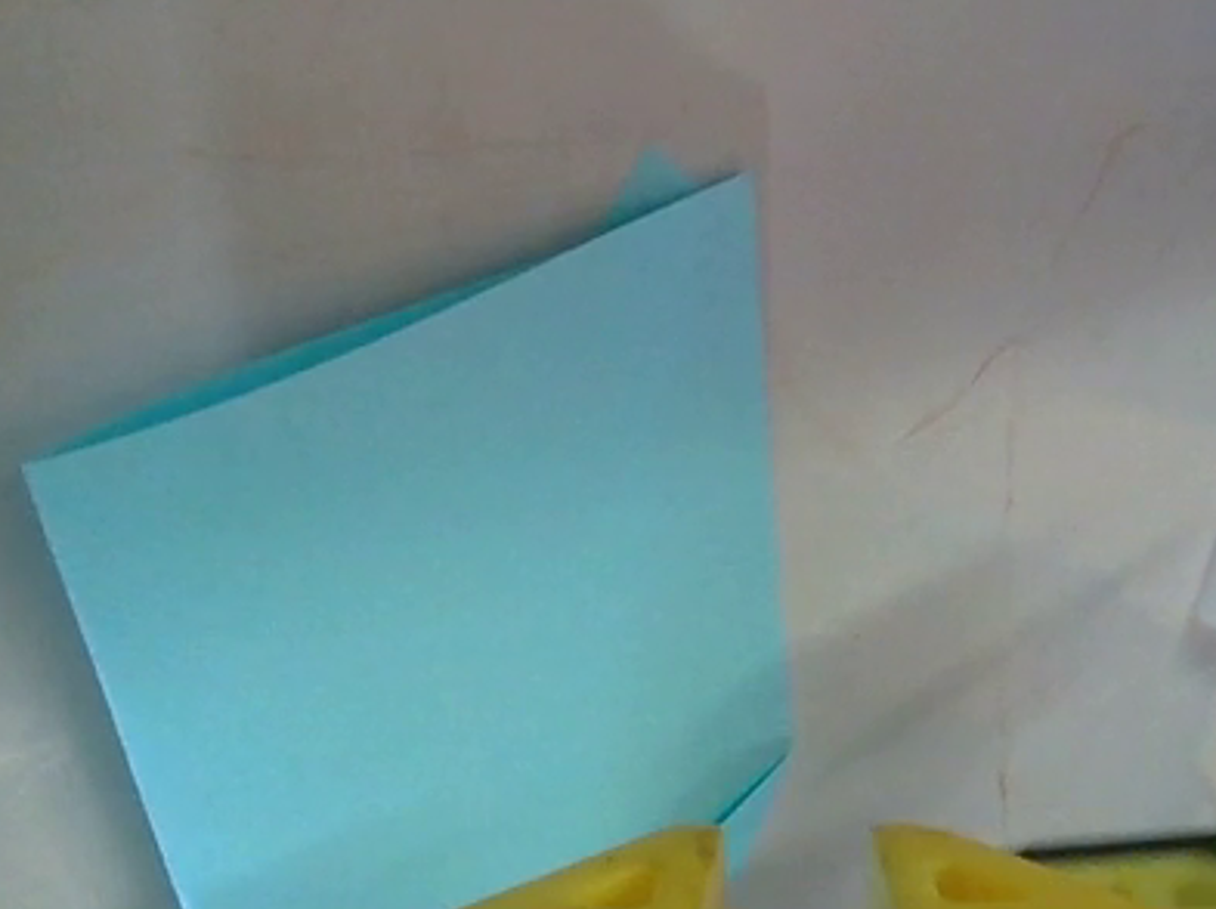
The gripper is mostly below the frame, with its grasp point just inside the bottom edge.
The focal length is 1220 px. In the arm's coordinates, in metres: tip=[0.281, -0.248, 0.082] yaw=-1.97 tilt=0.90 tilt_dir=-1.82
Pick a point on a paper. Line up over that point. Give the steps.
Paper: at (425, 588)
Going straight down, the gripper lands at: (329, 639)
Offset right in the picture ≈ 0.013 m
Offset up in the picture ≈ 0.001 m
Picture right, in the arm's axes = (cos(yaw), sin(yaw)) = (cos(-1.97), sin(-1.97)) = (-0.389, -0.921)
Picture up, in the arm's axes = (-sin(yaw), cos(yaw)) = (0.921, -0.389)
Move = offset right * picture right + offset up * picture up = 0.013 * (-0.389, -0.921) + 0.001 * (0.921, -0.389) = (-0.004, -0.012) m
New position = tip + move = (0.281, -0.248) + (-0.004, -0.012) = (0.277, -0.260) m
Length of the move = sqrt((-0.004)^2 + (-0.012)^2) = 0.013 m
Lined up before the move (within 0.02 m)? 0.013 < 0.02, so yes
